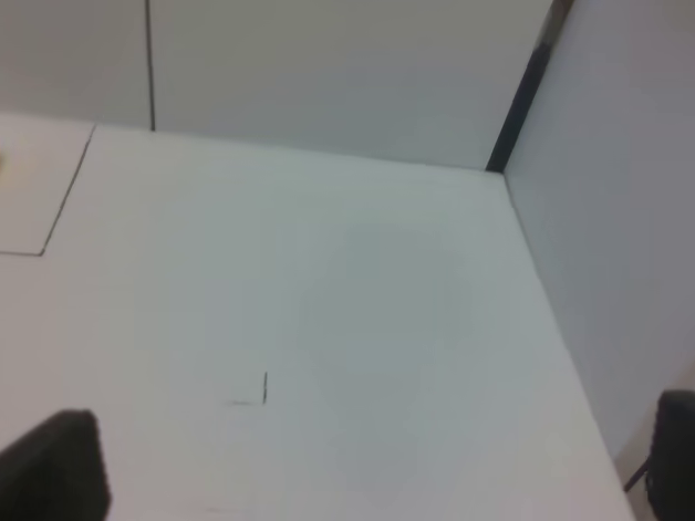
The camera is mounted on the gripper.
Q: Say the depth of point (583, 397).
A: 59.0 cm.
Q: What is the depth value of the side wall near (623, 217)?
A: 56.1 cm.
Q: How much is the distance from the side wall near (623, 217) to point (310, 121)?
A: 36.7 cm.
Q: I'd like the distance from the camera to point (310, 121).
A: 77.5 cm.
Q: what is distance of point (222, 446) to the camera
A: 49.4 cm.
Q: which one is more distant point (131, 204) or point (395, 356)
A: Point (131, 204).
